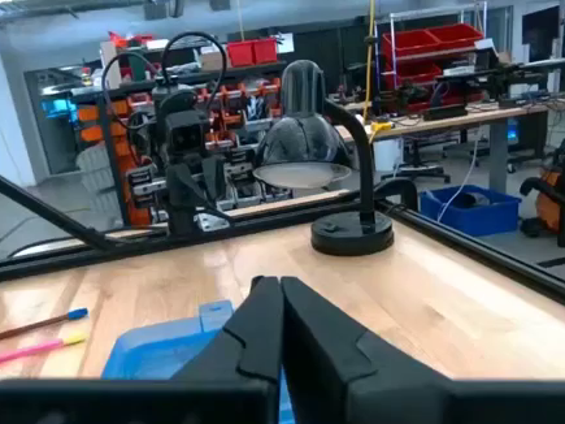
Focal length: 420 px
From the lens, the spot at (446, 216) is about two hundred sixty-three centimetres away.
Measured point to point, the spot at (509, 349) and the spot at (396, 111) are three hundred five centimetres apart.
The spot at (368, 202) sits sixty-six centimetres from the camera.
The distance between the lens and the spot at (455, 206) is two hundred eighty-four centimetres.
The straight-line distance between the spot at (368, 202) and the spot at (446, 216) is two hundred thirteen centimetres.
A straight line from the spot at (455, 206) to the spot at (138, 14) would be three hundred eighty-two centimetres long.
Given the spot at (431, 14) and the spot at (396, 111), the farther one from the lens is the spot at (431, 14).
